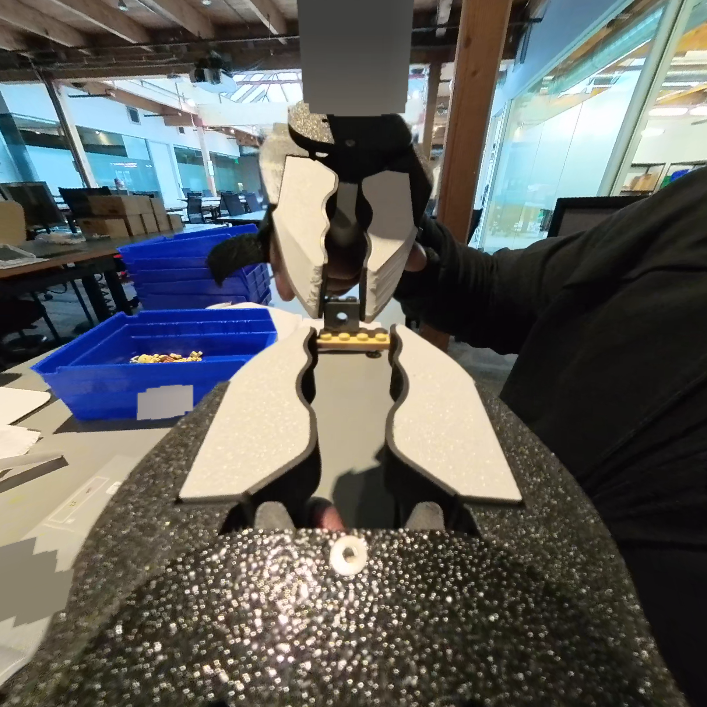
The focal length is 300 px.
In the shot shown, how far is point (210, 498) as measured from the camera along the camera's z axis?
0.06m

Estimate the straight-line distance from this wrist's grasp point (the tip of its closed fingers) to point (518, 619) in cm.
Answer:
11.4

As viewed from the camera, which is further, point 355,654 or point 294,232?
point 294,232

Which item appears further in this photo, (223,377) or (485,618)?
(223,377)

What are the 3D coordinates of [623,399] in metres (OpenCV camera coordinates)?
(0.216, 0.037, 0.237)

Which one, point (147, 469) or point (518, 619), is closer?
point (518, 619)

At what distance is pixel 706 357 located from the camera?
0.20m

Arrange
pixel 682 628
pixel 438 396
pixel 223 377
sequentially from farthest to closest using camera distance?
pixel 223 377, pixel 682 628, pixel 438 396

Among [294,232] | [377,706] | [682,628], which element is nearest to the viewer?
[377,706]

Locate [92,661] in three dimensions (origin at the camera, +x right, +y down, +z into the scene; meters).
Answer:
(-0.034, 0.040, 0.039)

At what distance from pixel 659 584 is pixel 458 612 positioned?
0.26 meters

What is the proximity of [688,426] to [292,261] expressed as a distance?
0.910 feet

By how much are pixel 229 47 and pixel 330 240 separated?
7101mm

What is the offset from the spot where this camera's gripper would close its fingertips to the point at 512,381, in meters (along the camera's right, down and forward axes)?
(0.196, 0.045, 0.222)

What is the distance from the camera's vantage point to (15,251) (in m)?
1.52

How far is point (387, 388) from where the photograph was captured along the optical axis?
0.54m

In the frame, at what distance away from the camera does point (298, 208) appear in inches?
5.54

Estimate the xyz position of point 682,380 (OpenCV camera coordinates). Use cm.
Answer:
(23.2, 1.9, 20.9)

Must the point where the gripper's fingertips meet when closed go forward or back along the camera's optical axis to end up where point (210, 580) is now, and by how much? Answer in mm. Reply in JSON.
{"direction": "back", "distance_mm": 97}

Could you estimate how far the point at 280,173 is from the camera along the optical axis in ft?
0.49

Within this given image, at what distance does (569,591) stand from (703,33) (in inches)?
180.33

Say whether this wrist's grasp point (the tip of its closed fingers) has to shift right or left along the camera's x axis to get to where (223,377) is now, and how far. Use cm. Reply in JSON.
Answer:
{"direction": "left", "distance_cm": 18.8}

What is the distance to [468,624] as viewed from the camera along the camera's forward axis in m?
0.04

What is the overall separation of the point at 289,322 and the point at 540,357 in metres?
0.51

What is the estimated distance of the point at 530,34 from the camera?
3982mm

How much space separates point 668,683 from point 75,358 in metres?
0.64

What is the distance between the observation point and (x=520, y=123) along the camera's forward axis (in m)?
4.14
